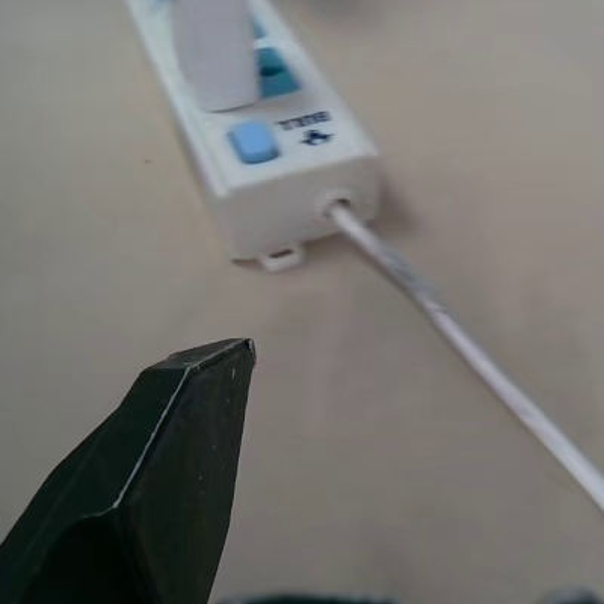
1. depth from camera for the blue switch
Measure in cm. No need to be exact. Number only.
20
